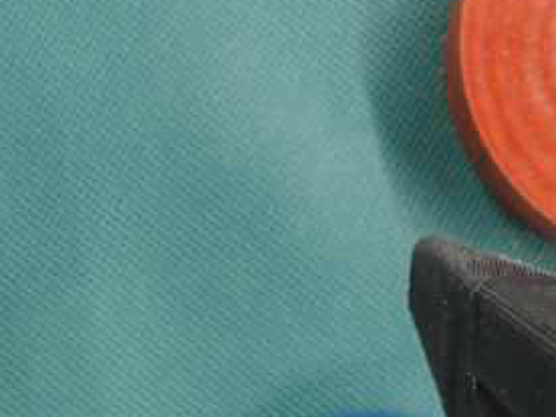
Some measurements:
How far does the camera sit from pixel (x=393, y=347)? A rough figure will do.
0.23 metres
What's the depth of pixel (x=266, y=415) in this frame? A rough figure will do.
0.23 metres
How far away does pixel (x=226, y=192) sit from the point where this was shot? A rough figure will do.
0.23 metres
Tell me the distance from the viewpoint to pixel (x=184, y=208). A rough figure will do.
0.23 metres
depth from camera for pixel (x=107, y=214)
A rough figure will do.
0.23 metres
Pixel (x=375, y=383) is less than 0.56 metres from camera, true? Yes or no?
Yes
